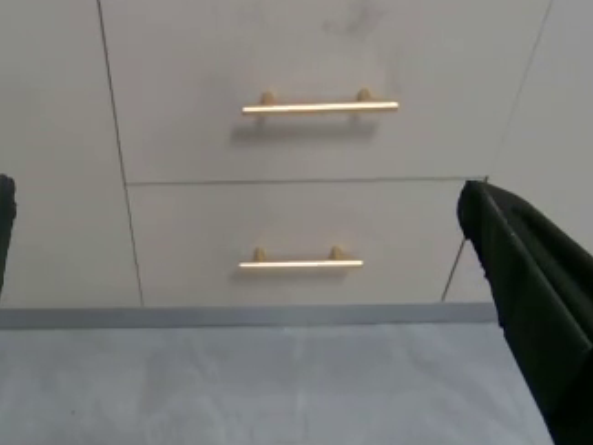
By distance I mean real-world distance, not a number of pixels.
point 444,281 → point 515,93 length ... 28 centimetres
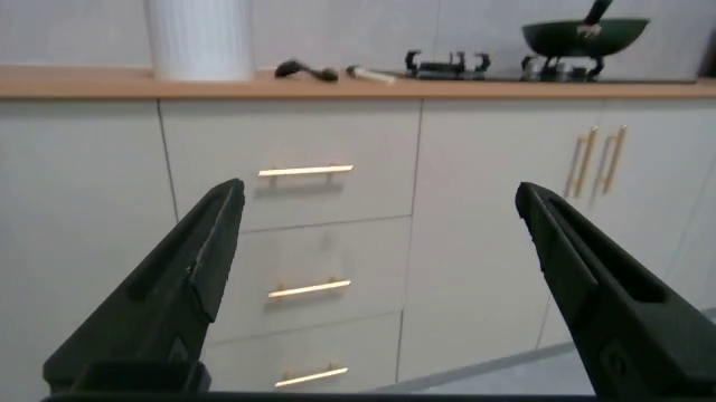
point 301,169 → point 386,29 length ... 68 centimetres
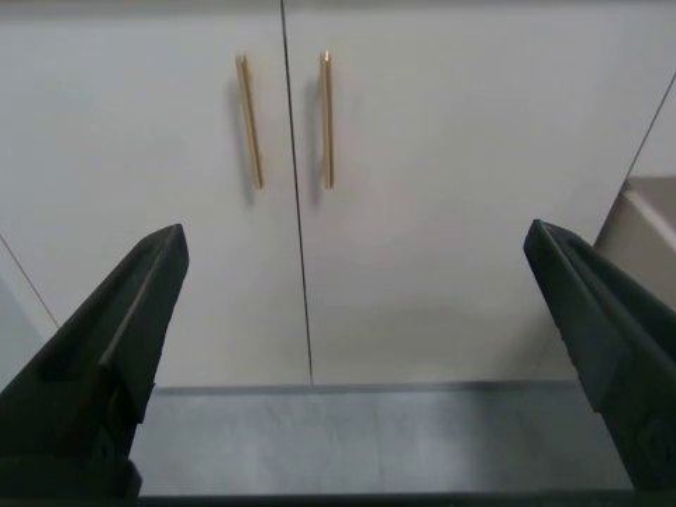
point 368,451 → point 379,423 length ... 6 centimetres
